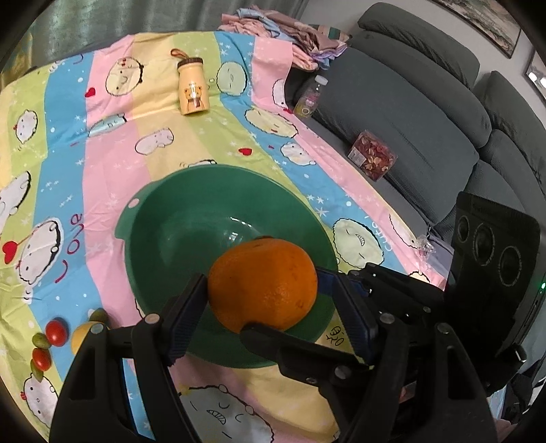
Which one is more distant from the lens: the yellow bear bottle at (192, 90) or the striped cartoon cloth at (113, 163)? Answer in a sentence.
Out of the yellow bear bottle at (192, 90) and the striped cartoon cloth at (113, 163), the one further from the camera is the yellow bear bottle.
If you measured straight from the green bowl at (149, 238) to the yellow bear bottle at (192, 90) with a ruler, what would you get in cm? Answer in a sentence.
The estimated distance from the yellow bear bottle at (192, 90) to the green bowl at (149, 238) is 36.4 cm.
Say how much deeper the spot at (183, 156) sits than the green bowl at (149, 238). In cm, please. Answer in a sentence.
The additional distance from the camera to the spot at (183, 156), beyond the green bowl at (149, 238), is 14.8 cm.
How far from the camera would you say the spot at (434, 201) is in cm? Answer in a sentence.
The camera sees the spot at (434, 201) at a depth of 50.7 cm.
distance camera the spot at (157, 239)
In cm, please. Answer in a sentence.
From the look of it, the spot at (157, 239) is 19.4 cm from the camera.
I'm wondering how far the striped cartoon cloth at (113, 163) is from the spot at (434, 201). In cm, please. Answer in a sentence.
The segment joining the spot at (434, 201) and the striped cartoon cloth at (113, 163) has a length of 80.6 cm.
The spot at (317, 153) or the spot at (279, 192), which one's closer? Answer in a sentence.
Comparing how far the spot at (279, 192) and the spot at (317, 153) are from the camera, the nearer is the spot at (279, 192).
I'm wondering how far the spot at (317, 153) is from the spot at (183, 156). In cm, please. Answer in a sentence.
The spot at (183, 156) and the spot at (317, 153) sit about 32.5 cm from each other.
